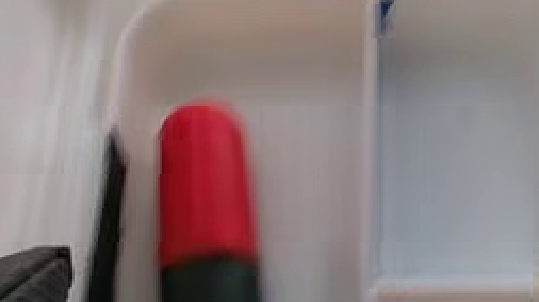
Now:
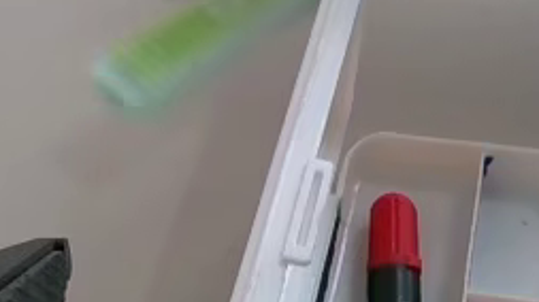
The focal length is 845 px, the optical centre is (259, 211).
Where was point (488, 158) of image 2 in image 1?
[386, 0]
